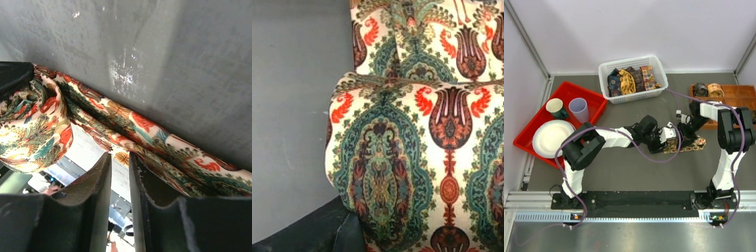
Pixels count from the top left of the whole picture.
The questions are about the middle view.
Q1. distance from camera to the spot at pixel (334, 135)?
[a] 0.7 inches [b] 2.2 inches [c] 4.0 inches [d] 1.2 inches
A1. c

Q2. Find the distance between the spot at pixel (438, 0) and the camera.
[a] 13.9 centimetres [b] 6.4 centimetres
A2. a

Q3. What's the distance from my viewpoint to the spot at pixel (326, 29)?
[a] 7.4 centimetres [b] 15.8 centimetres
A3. b

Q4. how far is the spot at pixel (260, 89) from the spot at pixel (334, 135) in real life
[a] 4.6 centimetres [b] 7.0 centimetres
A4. b

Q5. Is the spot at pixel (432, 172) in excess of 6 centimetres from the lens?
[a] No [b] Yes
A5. b

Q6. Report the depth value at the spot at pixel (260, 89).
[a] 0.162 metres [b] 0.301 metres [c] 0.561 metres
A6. a

